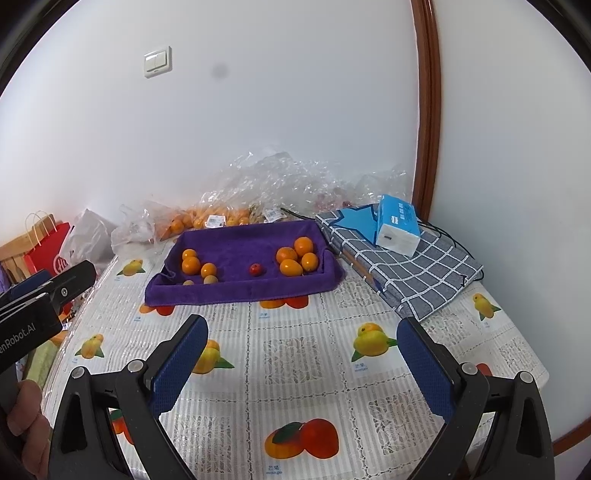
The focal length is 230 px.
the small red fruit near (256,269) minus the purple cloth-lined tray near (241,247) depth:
-9.2 cm.
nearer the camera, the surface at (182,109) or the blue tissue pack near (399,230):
The blue tissue pack near (399,230).
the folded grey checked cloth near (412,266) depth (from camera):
42.1 cm.
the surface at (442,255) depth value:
42.5 cm.
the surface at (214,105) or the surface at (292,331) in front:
The surface at (292,331).
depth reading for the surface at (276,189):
63.5 cm.
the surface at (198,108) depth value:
54.4 cm.
